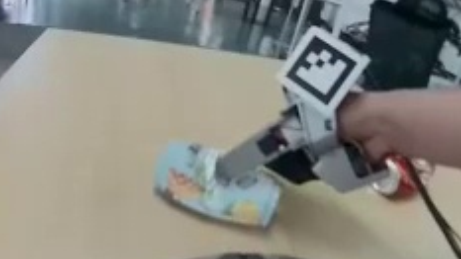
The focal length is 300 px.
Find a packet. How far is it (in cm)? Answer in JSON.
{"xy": [210, 188], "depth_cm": 34.4}
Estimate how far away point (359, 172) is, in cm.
30.5
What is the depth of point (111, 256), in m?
0.260
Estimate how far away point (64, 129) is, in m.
0.406
